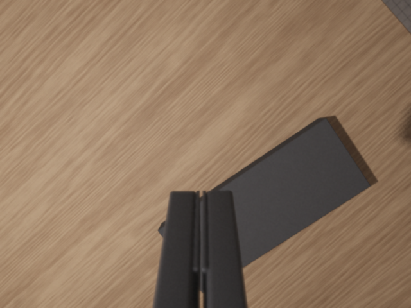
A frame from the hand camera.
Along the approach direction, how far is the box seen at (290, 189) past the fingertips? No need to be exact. 21 cm
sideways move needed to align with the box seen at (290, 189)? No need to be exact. 9 cm right
